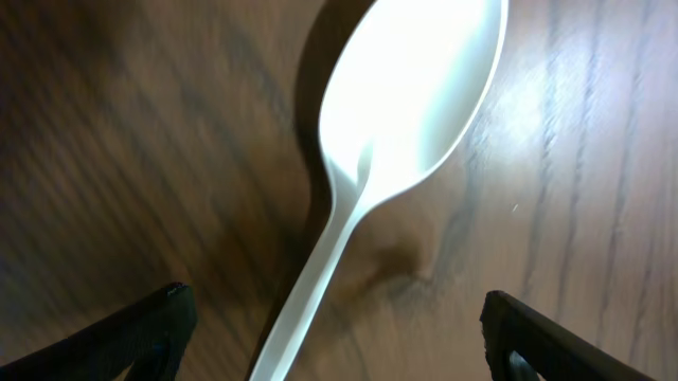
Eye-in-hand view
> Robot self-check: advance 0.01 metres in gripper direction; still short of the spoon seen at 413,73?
Yes.
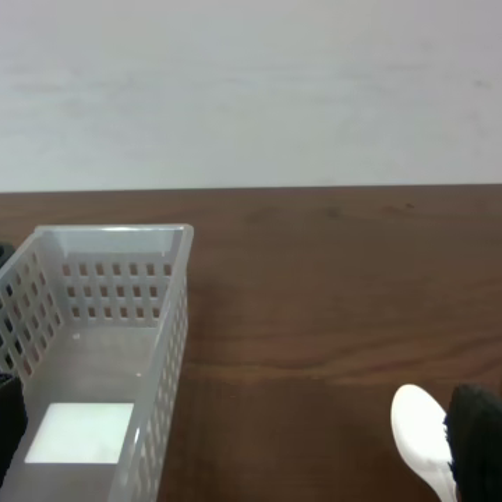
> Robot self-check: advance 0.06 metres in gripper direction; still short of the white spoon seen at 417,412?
Yes.
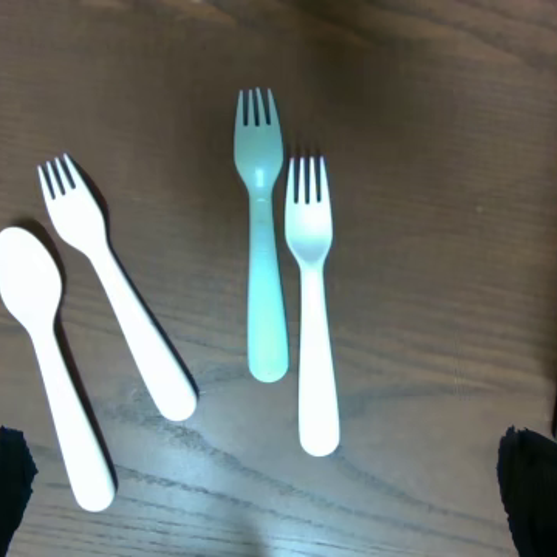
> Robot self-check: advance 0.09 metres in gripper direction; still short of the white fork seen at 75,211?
Yes.
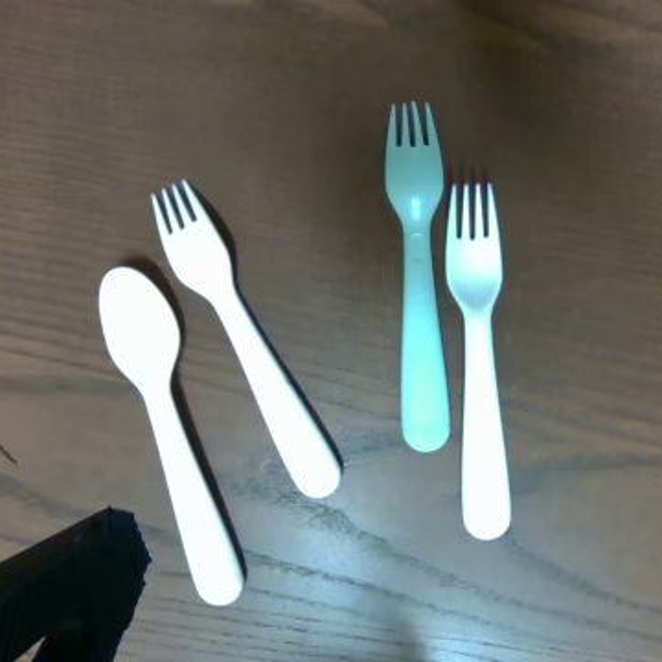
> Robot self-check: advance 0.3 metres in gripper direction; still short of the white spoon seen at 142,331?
No.
